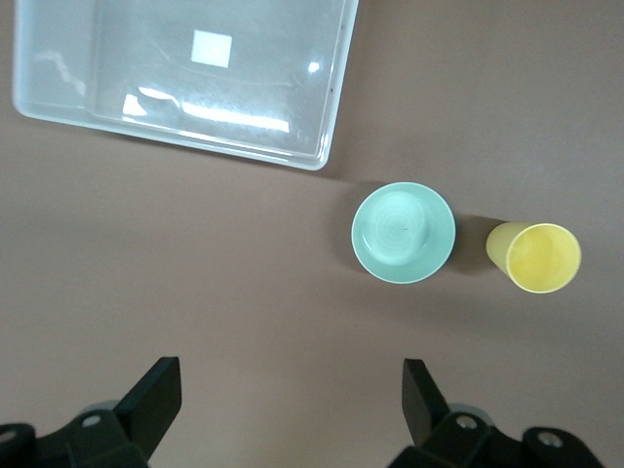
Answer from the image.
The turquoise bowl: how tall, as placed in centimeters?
3.4
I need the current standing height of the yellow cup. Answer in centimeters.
7.9
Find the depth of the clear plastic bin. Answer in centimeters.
45.4
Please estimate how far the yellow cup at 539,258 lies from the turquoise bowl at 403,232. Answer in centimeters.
16.2
